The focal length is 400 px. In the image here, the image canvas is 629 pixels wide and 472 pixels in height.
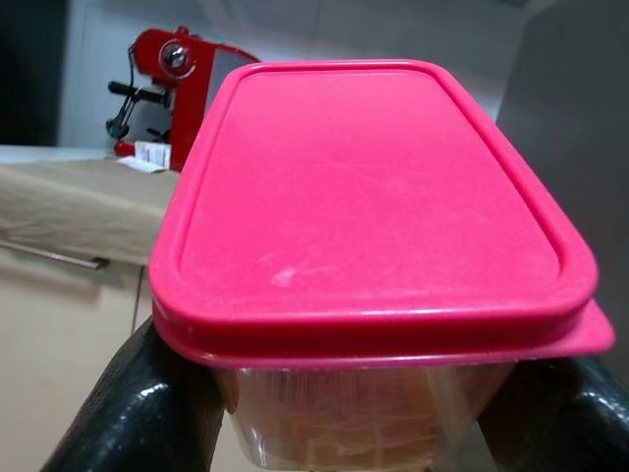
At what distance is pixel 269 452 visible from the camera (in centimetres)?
8.6

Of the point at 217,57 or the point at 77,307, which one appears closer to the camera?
the point at 77,307

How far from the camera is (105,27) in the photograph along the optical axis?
925mm

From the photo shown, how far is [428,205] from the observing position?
0.207 ft

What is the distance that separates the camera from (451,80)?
0.09 m

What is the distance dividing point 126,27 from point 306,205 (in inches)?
42.29

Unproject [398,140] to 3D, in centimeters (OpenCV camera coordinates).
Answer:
(1.6, -1.8, 7.6)

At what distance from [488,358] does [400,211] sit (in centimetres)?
2.4

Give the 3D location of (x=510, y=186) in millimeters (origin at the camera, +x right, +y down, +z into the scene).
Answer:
(32, -8, 65)

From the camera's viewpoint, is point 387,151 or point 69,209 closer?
point 387,151

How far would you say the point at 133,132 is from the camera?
0.97m

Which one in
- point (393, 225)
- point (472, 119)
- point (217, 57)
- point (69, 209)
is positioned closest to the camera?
point (393, 225)

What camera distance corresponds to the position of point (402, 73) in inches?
3.86

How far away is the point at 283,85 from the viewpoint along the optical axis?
0.09m

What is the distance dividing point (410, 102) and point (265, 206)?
4.5 centimetres

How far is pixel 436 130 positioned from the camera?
0.256ft

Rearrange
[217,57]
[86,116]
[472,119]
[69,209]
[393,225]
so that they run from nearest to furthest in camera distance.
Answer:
[393,225]
[472,119]
[69,209]
[217,57]
[86,116]

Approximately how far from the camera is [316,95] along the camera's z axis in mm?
90

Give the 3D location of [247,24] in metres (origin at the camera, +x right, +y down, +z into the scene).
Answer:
(-0.152, -0.479, 0.909)

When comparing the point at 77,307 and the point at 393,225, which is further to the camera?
the point at 77,307

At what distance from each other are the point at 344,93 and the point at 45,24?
1074 mm

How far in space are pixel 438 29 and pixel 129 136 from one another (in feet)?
2.52
